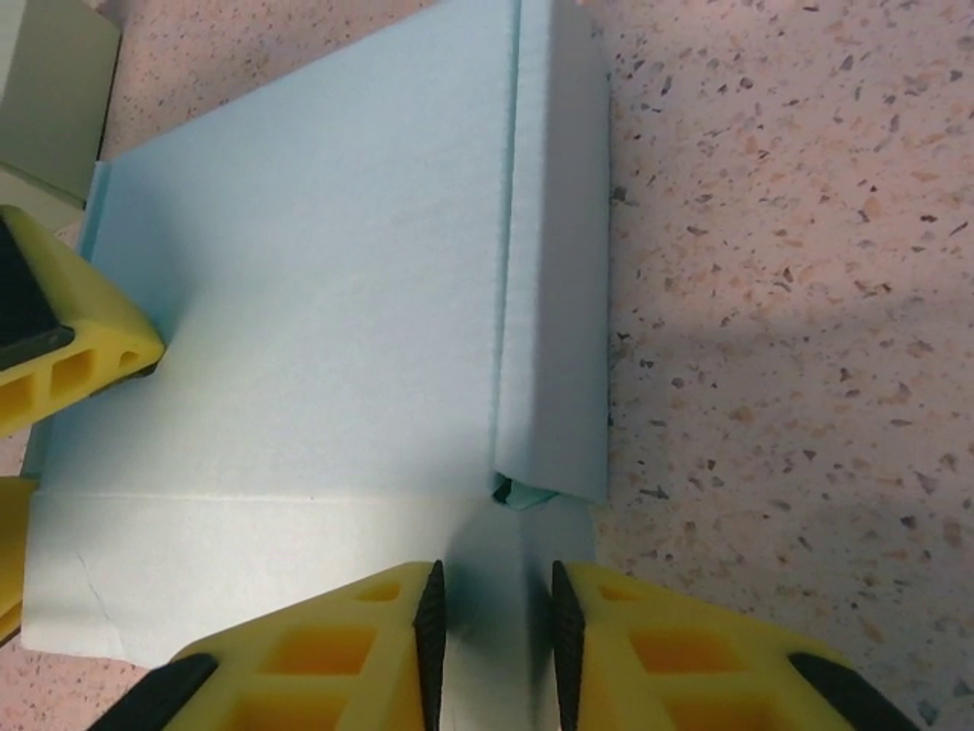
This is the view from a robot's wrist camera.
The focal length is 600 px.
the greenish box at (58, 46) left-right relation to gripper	left
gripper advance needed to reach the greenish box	24.4 cm
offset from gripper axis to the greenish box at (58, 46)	left 20.3 cm and up 8.6 cm
